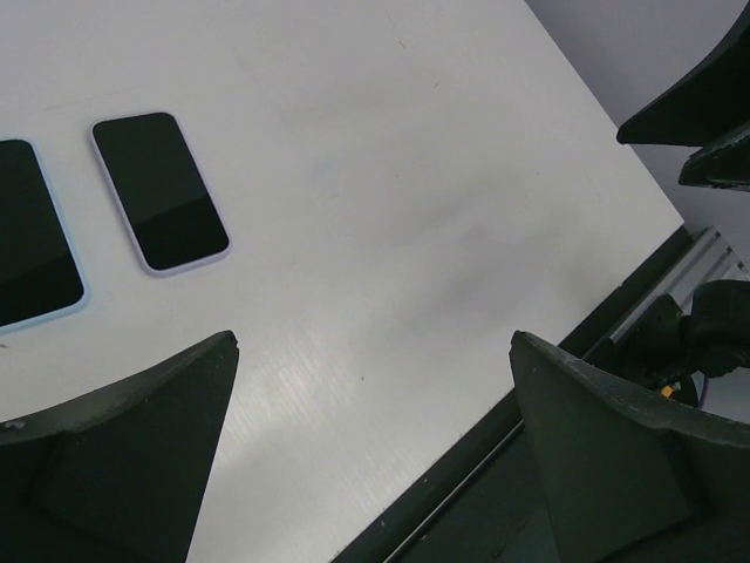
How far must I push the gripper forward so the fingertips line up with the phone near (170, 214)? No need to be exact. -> 21 centimetres more.
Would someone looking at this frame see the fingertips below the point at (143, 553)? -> No.
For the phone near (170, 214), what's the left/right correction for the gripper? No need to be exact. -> Best guess: 17 centimetres left.
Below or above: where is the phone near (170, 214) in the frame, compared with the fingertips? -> The phone near (170, 214) appears above the fingertips in the frame.
